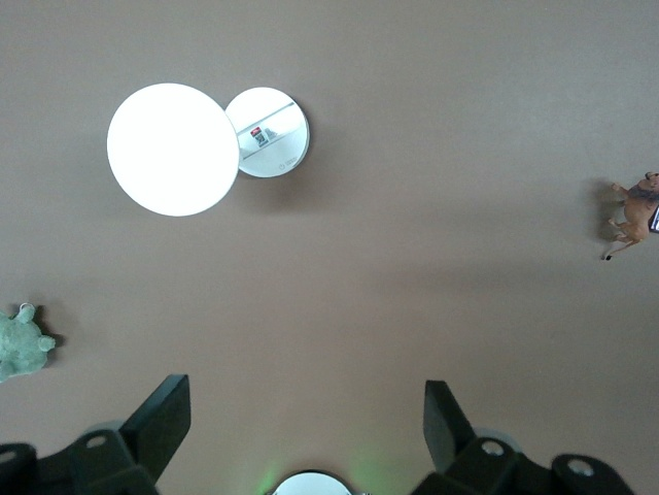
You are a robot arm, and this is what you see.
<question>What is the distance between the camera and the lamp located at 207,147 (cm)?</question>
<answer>Maybe 36.0 centimeters.</answer>
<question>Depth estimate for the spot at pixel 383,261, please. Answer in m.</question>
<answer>It's about 0.600 meters away.</answer>
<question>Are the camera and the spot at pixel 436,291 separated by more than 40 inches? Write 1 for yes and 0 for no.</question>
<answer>0</answer>
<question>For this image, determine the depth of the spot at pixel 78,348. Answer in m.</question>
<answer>That's 0.651 meters.</answer>
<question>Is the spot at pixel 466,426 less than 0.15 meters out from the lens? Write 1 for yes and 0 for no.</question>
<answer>1</answer>
